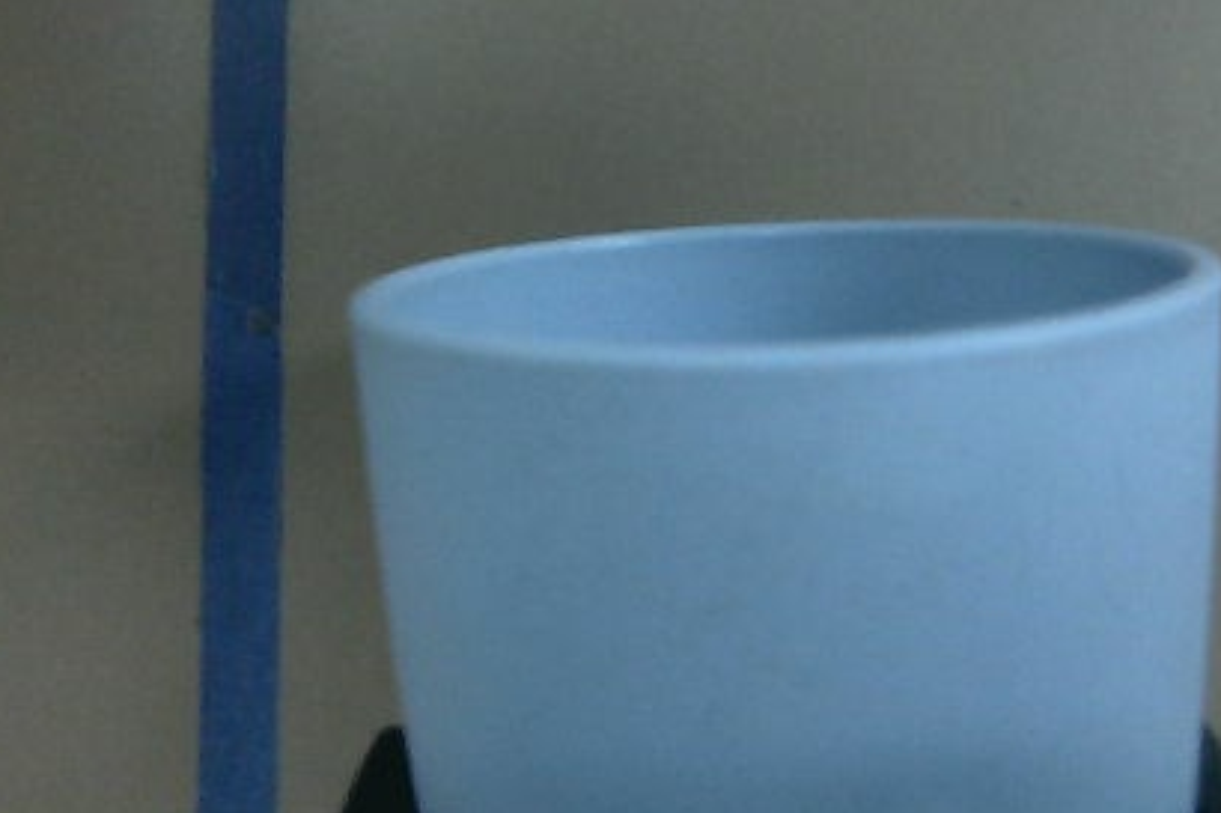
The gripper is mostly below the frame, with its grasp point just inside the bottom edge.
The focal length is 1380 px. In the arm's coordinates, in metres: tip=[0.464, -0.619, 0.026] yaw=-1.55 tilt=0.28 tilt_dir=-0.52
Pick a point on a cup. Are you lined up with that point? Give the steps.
Cup: at (799, 531)
Spot straight below the gripper: (785, 779)
Error right in the image ≈ -0.005 m
Error up in the image ≈ 0.030 m
Image right, in the arm's axes = (cos(yaw), sin(yaw)) = (cos(-1.55), sin(-1.55)) = (0.021, -1.000)
Image up, in the arm's axes = (-sin(yaw), cos(yaw)) = (1.000, 0.021)
Move = error right × image right + error up × image up = -0.005 × (0.021, -1.000) + 0.030 × (1.000, 0.021) = (0.030, 0.006) m
New position = tip + move = (0.464, -0.619) + (0.030, 0.006) = (0.494, -0.613) m
Length of the move = √(0.030² + 0.006²) = 0.031 m
Lined up (within 0.02 m)? 0.031 ≥ 0.02, so no
